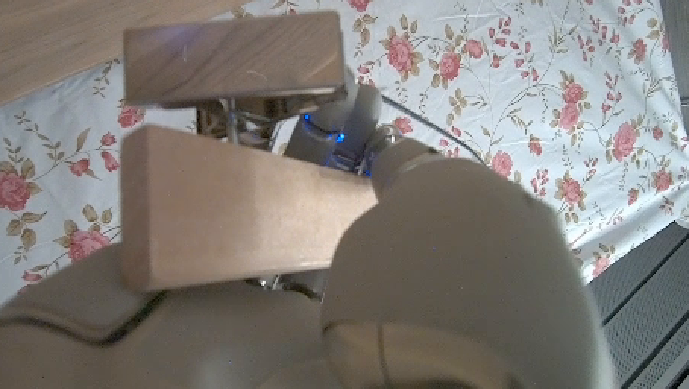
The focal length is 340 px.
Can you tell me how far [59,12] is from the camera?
0.933ft

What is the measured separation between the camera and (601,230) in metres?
0.899

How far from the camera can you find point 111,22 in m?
0.346

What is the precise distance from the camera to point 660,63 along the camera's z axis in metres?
0.954

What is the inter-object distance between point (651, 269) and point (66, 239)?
2.371 meters

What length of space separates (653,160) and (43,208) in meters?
1.316

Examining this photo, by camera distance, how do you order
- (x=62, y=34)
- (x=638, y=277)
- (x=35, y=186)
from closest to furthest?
(x=62, y=34) < (x=35, y=186) < (x=638, y=277)

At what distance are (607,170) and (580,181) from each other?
92mm

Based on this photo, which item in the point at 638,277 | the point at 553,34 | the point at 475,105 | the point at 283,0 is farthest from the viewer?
the point at 638,277

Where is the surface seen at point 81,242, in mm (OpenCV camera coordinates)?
(-385, 64, 452)

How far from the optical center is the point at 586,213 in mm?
862

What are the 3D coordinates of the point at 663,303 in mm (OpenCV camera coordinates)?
(1407, 454, 1631)

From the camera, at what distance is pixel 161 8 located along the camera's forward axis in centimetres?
38.0

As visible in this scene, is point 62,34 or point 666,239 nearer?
point 62,34

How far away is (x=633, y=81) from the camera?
916 millimetres

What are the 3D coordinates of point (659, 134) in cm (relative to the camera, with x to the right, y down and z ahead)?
(79.6, -13.7, 96.1)

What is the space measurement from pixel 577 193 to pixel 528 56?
32.0 cm

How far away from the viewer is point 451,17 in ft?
2.252

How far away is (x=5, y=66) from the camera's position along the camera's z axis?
0.311m

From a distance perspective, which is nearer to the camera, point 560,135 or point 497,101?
point 497,101

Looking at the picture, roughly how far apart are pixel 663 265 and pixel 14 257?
2466 millimetres

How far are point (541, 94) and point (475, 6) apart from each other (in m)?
0.232

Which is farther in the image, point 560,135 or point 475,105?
point 560,135
